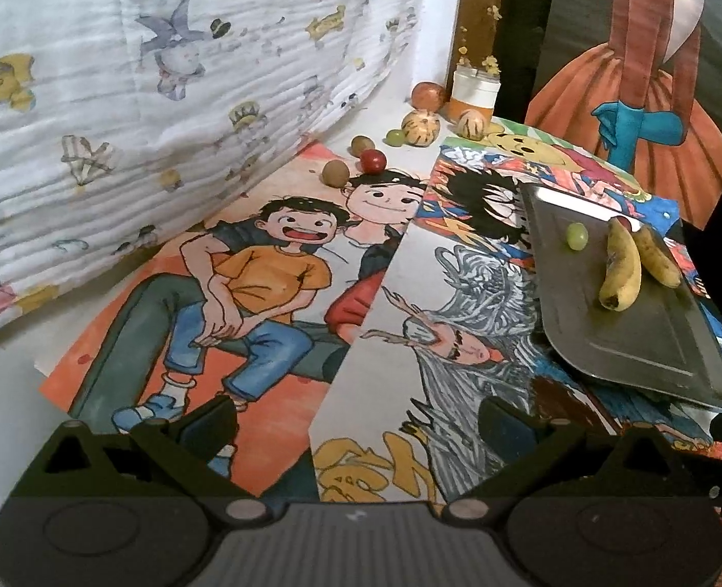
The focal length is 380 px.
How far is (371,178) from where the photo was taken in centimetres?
39.1

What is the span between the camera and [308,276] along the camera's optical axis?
0.254 metres

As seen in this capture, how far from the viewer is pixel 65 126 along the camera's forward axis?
13.3cm

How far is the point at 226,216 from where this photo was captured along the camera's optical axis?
29.0 centimetres

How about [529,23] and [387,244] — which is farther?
[529,23]

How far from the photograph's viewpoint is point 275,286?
0.798 feet

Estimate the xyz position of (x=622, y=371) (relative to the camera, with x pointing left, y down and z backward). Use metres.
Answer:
(-0.177, 0.051, -0.209)

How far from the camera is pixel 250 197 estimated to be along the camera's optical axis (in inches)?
12.40

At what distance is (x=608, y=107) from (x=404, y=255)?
0.817 metres

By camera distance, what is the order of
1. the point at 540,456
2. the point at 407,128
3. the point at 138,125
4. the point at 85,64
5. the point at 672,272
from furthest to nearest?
the point at 407,128, the point at 672,272, the point at 138,125, the point at 85,64, the point at 540,456

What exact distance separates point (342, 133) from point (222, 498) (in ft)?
1.601

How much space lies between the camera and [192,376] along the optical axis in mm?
182

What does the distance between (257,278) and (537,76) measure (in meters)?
0.863

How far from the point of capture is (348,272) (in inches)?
10.31

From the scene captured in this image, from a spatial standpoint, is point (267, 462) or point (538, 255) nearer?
point (267, 462)

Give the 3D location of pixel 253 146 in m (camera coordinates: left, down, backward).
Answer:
(0.086, -0.118, -0.279)

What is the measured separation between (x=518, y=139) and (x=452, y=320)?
1.687 ft

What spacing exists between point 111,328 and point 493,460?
0.724 ft

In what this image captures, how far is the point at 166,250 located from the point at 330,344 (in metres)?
0.140

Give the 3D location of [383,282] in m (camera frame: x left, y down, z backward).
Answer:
(-0.015, -0.007, -0.250)

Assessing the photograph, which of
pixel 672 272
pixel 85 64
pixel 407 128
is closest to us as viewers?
pixel 85 64

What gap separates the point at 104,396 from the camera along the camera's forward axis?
160 millimetres

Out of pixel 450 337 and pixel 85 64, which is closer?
pixel 85 64
